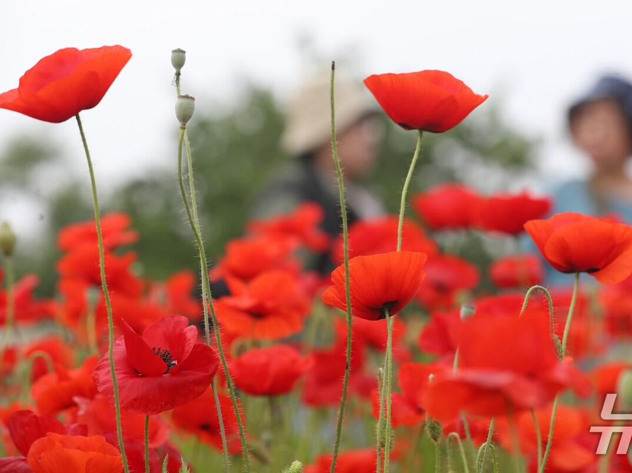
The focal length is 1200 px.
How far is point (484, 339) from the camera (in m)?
1.346
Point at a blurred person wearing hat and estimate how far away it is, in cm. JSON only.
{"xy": [319, 156], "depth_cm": 393.2}
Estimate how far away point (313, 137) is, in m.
3.838
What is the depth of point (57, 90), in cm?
152.6
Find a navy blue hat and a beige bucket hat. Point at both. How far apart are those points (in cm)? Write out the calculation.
Navy blue hat: at (626, 106), depth ≈ 383.5 cm
Beige bucket hat: at (319, 110), depth ≈ 385.0 cm
Gap in the image plane ≈ 98.1 cm
Depth gap = 385.0 − 383.5 = 1.5 cm
Distance = √(gap in the image plane² + depth gap²) = √(98.1² + 1.5²) = 98.1 cm
